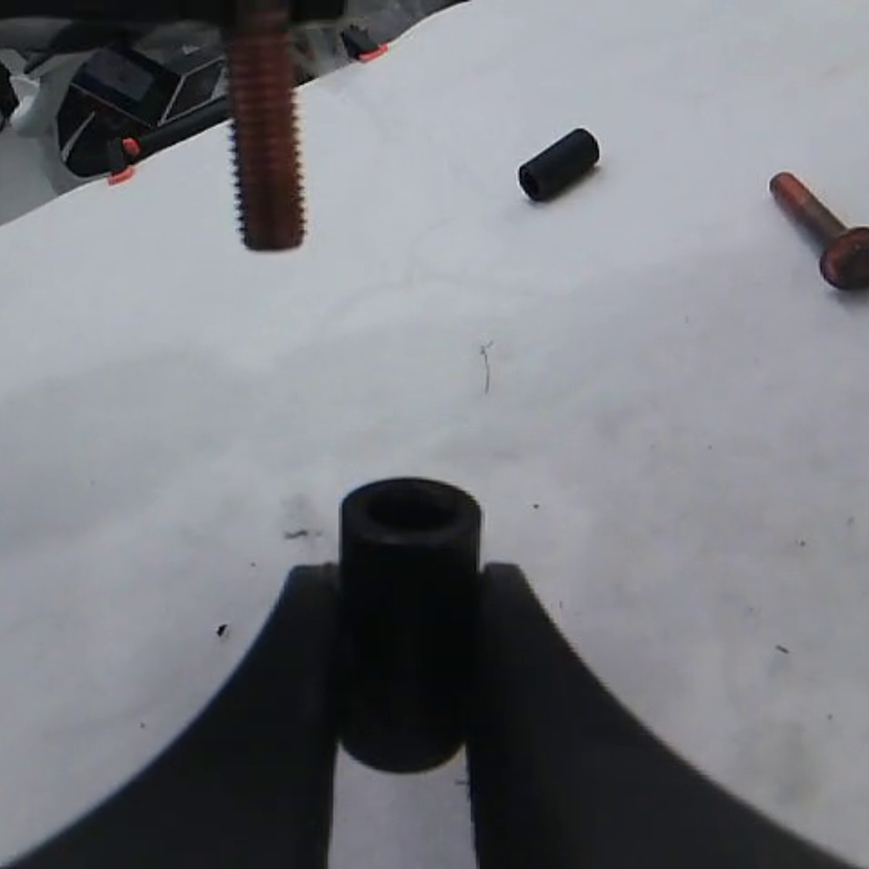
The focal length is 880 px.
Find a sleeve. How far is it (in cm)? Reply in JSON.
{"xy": [410, 580], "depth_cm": 10.2}
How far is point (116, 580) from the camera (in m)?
0.29
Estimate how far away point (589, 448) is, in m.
0.27
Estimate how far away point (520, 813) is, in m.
0.07
